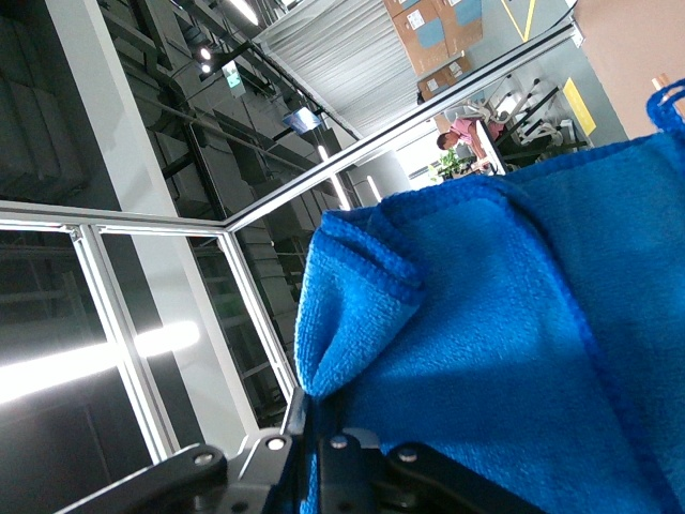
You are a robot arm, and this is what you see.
3D dist the towel at pixel (504, 352) to the spot at (425, 108): 44.6 inches
further back: the towel at pixel (504, 352) or the spot at (425, 108): the spot at (425, 108)
estimated depth of the spot at (647, 416): 5.3 inches
depth to the spot at (524, 274): 5.9 inches
Euclidean distance the spot at (471, 84) to the spot at (647, 416): 45.3 inches
